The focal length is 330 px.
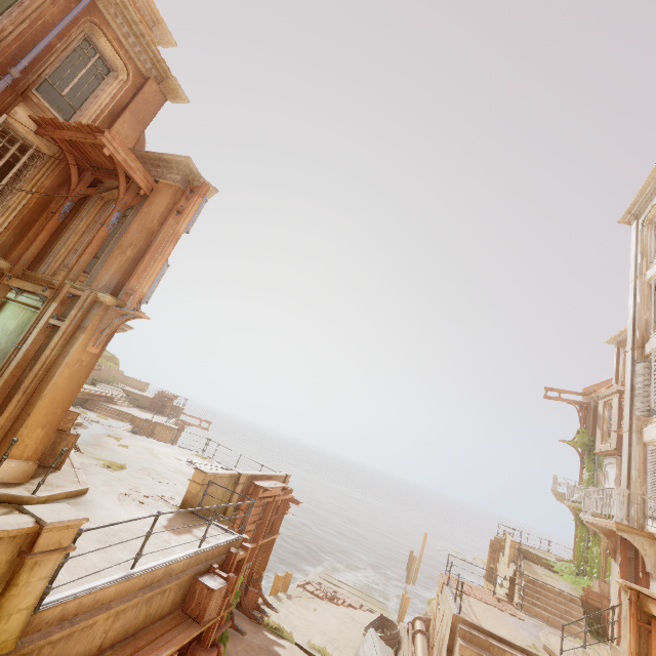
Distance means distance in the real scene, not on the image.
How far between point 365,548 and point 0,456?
49365 millimetres

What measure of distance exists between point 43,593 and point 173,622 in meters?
3.46

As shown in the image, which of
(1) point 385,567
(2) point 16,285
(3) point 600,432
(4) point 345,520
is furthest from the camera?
(4) point 345,520

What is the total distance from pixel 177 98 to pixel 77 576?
14637mm

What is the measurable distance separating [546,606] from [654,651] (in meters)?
11.2

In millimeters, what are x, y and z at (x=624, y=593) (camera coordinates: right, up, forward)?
(7004, -6278, 7742)

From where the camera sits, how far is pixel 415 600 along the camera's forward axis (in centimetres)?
3338

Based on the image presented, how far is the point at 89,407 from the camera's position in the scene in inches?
889

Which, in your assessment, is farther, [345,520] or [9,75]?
[345,520]

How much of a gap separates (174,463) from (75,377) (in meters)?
9.50

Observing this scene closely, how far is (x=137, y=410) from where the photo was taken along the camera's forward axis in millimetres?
28484

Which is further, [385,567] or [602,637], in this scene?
[385,567]

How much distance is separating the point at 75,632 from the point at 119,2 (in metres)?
15.3

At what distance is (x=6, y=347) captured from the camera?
8281mm

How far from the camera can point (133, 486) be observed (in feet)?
33.7

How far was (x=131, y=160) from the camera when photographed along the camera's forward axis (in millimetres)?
8961

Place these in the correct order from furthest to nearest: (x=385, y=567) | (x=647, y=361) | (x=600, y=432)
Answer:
(x=385, y=567) > (x=600, y=432) > (x=647, y=361)

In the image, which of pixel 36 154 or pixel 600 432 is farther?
pixel 600 432

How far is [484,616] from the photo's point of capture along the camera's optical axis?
12383 mm

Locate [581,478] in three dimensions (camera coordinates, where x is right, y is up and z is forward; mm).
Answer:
(19034, -11266, 24609)

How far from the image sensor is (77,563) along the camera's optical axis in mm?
5523

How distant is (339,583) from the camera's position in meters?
27.8

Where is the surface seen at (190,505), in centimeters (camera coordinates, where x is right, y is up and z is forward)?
(-417, -538, 993)
